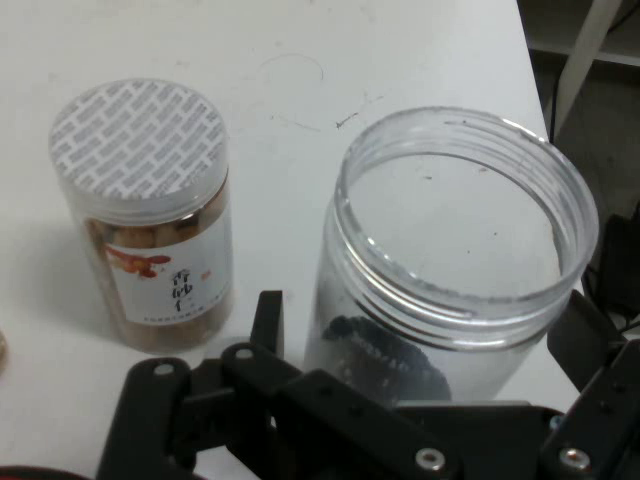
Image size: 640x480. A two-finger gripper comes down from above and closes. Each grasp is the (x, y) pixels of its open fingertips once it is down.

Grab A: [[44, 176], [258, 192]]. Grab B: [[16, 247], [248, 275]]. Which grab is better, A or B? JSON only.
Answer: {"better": "A", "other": "slips"}

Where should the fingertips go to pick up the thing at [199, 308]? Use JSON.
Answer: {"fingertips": [[38, 207], [252, 171]]}

